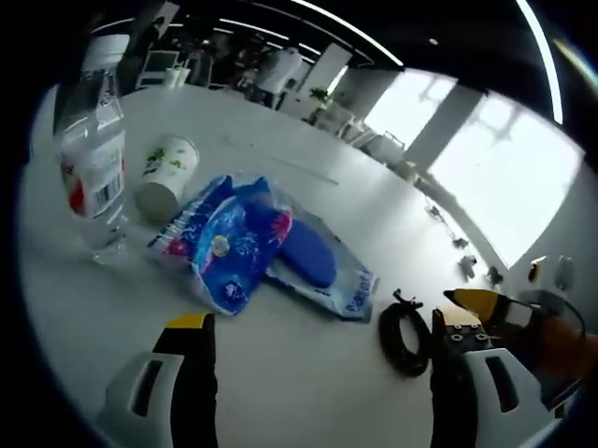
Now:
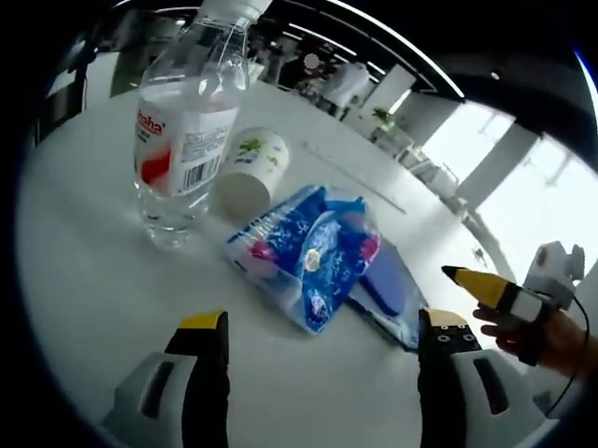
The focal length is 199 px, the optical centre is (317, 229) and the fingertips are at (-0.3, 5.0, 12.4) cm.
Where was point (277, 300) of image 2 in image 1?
[192, 289]
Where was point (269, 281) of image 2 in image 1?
[183, 274]
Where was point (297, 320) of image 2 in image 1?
[211, 304]
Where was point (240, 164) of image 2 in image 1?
[148, 175]
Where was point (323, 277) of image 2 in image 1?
[234, 260]
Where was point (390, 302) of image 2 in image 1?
[316, 274]
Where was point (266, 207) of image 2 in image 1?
[177, 207]
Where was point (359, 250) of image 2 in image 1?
[270, 228]
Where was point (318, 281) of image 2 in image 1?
[228, 265]
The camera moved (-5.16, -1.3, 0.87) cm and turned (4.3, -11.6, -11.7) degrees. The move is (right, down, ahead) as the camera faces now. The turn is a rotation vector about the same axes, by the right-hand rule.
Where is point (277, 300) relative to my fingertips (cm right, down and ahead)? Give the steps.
Match in image 1: (192, 289)
Lens distortion: too large to triangulate
Estimated depth ≈ 13.3 cm
Right of the camera ≈ -2.9 cm
Down from the camera ≈ 5.0 cm
From the fingertips = (right, down, depth) − fingertips = (-2.9, 5.0, 13.3) − (-0.3, 5.0, 12.4) = (-2.6, 0.0, 0.9) cm
Between the fingers? maybe
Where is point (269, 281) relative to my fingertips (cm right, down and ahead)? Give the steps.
Match in image 1: (183, 274)
Lens distortion: too large to triangulate
Estimated depth ≈ 13.9 cm
Right of the camera ≈ -3.5 cm
Down from the camera ≈ 3.8 cm
From the fingertips = (right, down, depth) − fingertips = (-3.5, 3.8, 13.9) − (-0.3, 5.0, 12.4) = (-3.2, -1.2, 1.5) cm
Between the fingers? maybe
